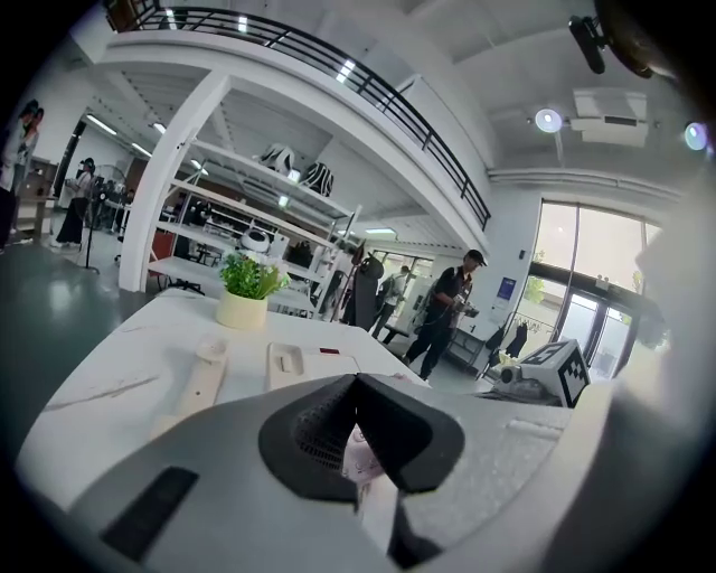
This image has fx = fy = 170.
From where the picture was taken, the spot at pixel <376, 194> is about 306.7cm away.
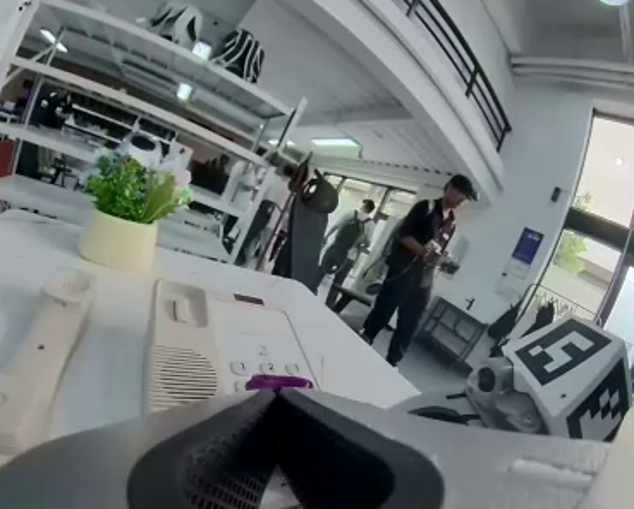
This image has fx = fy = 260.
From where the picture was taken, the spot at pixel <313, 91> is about 332.3cm away.
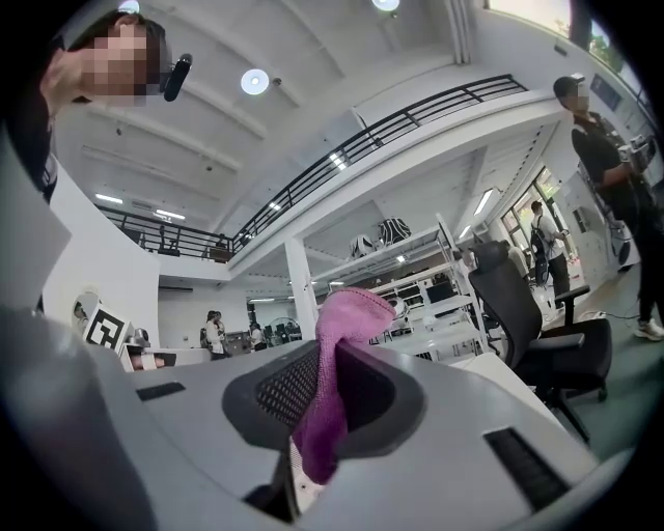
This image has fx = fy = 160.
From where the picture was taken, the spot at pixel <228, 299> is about 429.2cm away.
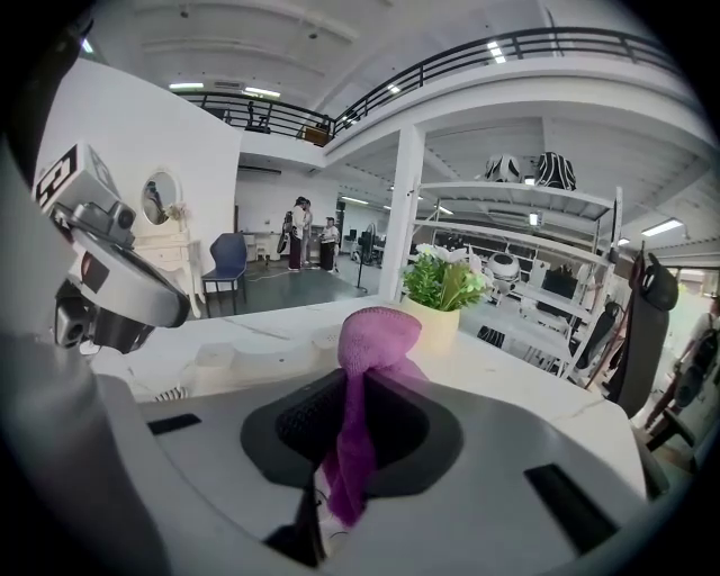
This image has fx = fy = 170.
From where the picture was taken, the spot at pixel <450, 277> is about 24.8cm away.
